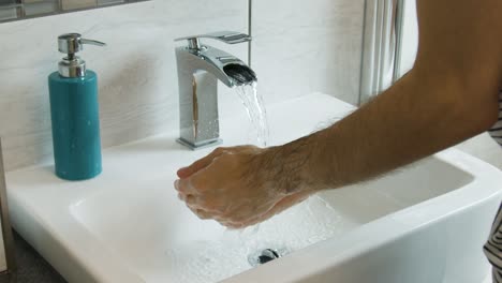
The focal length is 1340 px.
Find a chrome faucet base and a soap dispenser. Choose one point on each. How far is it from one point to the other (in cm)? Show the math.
Chrome faucet base: pixel (206, 86), depth ~ 180.9 cm
Soap dispenser: pixel (75, 113), depth ~ 168.0 cm
Difference across the image ~ 16.5 cm
Depth difference = 180.9 - 168.0 = 12.9 cm
Straight-line distance = sqrt(difference across the image**2 + depth difference**2) = sqrt(16.5**2 + 12.9**2) = 20.9 cm
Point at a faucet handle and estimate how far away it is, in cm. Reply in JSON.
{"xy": [216, 36], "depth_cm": 173.8}
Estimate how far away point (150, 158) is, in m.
1.79
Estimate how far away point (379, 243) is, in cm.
157.9
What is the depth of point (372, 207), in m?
1.86
